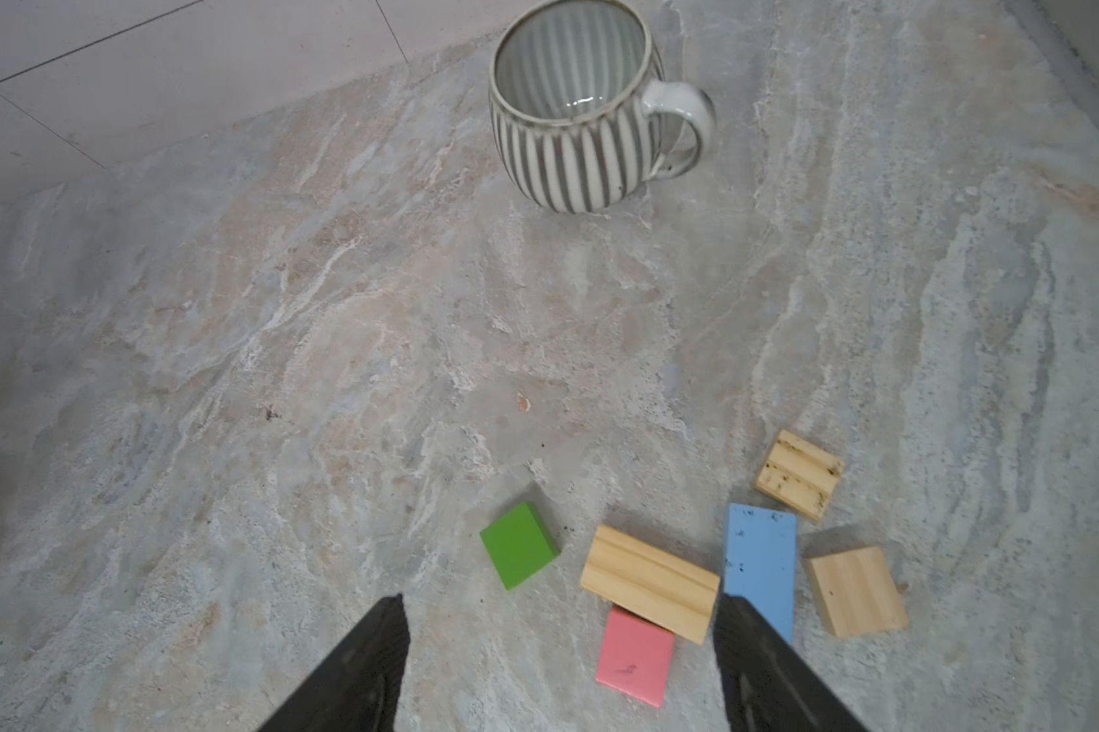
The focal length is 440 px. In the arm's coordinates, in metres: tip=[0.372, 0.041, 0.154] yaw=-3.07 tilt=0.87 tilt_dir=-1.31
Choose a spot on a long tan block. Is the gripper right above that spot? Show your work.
Long tan block: pixel (649, 583)
Spot straight below the gripper: (612, 587)
Error right in the picture ~ 0.017 m
Error up in the picture ~ 0.002 m
Picture right, in the arm's axes = (cos(yaw), sin(yaw)) = (cos(-3.07), sin(-3.07)) = (-0.997, -0.072)
Picture up, in the arm's axes = (-sin(yaw), cos(yaw)) = (0.072, -0.997)
Move = error right * picture right + error up * picture up = 0.017 * (-0.997, -0.072) + 0.002 * (0.072, -0.997) = (-0.017, -0.003) m
Target = tip + move = (0.372, 0.041) + (-0.017, -0.003) = (0.355, 0.038) m
Distance to move = sqrt((-0.017)**2 + (-0.003)**2) = 0.017 m
Lined up (within 0.02 m)? 0.017 < 0.02, so yes
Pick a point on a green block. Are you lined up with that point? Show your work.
Green block: pixel (520, 545)
Spot straight below the gripper: (612, 587)
Error right in the picture ~ -0.046 m
Error up in the picture ~ 0.018 m
Picture right, in the arm's axes = (cos(yaw), sin(yaw)) = (cos(-3.07), sin(-3.07)) = (-0.997, -0.072)
Picture up, in the arm's axes = (-sin(yaw), cos(yaw)) = (0.072, -0.997)
Move = error right * picture right + error up * picture up = -0.046 * (-0.997, -0.072) + 0.018 * (0.072, -0.997) = (0.047, -0.015) m
Target = tip + move = (0.372, 0.041) + (0.047, -0.015) = (0.419, 0.026) m
Distance to move = sqrt(0.047**2 + (-0.015)**2) = 0.049 m
Lined up (within 0.02 m)? 0.049 >= 0.02, so no
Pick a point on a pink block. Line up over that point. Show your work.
Pink block: pixel (634, 654)
Spot straight below the gripper: (612, 587)
Error right in the picture ~ 0.008 m
Error up in the picture ~ -0.027 m
Picture right, in the arm's axes = (cos(yaw), sin(yaw)) = (cos(-3.07), sin(-3.07)) = (-0.997, -0.072)
Picture up, in the arm's axes = (-sin(yaw), cos(yaw)) = (0.072, -0.997)
Move = error right * picture right + error up * picture up = 0.008 * (-0.997, -0.072) + (-0.027) * (0.072, -0.997) = (-0.010, 0.026) m
Target = tip + move = (0.372, 0.041) + (-0.010, 0.026) = (0.362, 0.067) m
Distance to move = sqrt((-0.010)**2 + 0.026**2) = 0.028 m
Lined up already (within 0.02 m)? 0.028 >= 0.02, so no
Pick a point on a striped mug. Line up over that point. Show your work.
Striped mug: pixel (577, 121)
Spot straight below the gripper: (612, 587)
Error right in the picture ~ 0.001 m
Error up in the picture ~ 0.200 m
Picture right, in the arm's axes = (cos(yaw), sin(yaw)) = (cos(-3.07), sin(-3.07)) = (-0.997, -0.072)
Picture up, in the arm's axes = (-sin(yaw), cos(yaw)) = (0.072, -0.997)
Move = error right * picture right + error up * picture up = 0.001 * (-0.997, -0.072) + 0.200 * (0.072, -0.997) = (0.013, -0.199) m
Target = tip + move = (0.372, 0.041) + (0.013, -0.199) = (0.385, -0.158) m
Distance to move = sqrt(0.013**2 + (-0.199)**2) = 0.199 m
Lined up already (within 0.02 m)? 0.199 >= 0.02, so no
